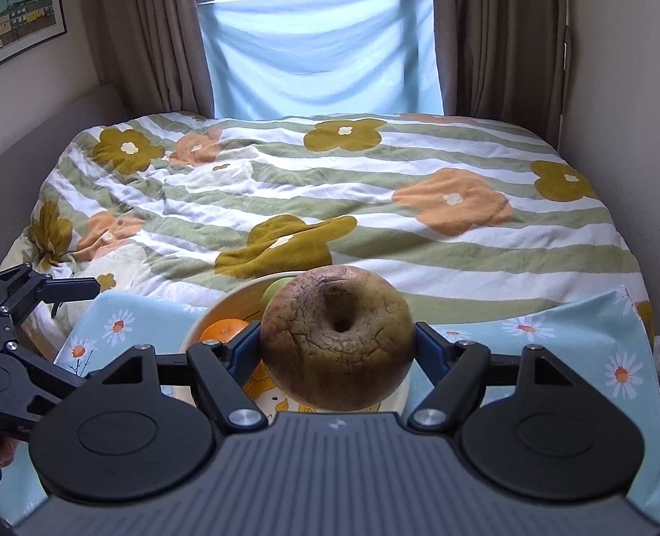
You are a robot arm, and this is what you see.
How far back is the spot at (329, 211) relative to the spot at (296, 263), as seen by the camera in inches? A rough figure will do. 5in
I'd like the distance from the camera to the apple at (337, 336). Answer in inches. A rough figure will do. 4in
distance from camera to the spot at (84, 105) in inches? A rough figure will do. 39in
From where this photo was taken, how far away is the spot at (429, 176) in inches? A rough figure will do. 30in
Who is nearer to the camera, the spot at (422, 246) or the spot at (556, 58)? the spot at (422, 246)
